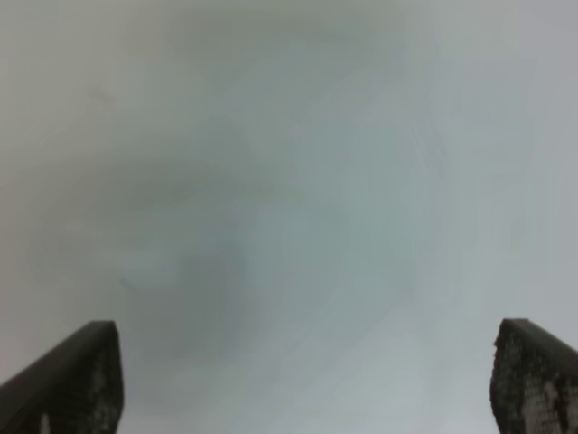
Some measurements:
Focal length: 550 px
[INFO] pixel column 138, row 130 range from camera: 33.2 cm.
[INFO] pixel column 92, row 185 depth: 32.2 cm.
[INFO] camera range to pixel column 528, row 255: 32.8 cm.
[INFO] Euclidean distance pixel column 92, row 185 to pixel column 554, row 135: 28.3 cm.
[INFO] lens-to-pixel column 554, row 135 distance: 34.8 cm.
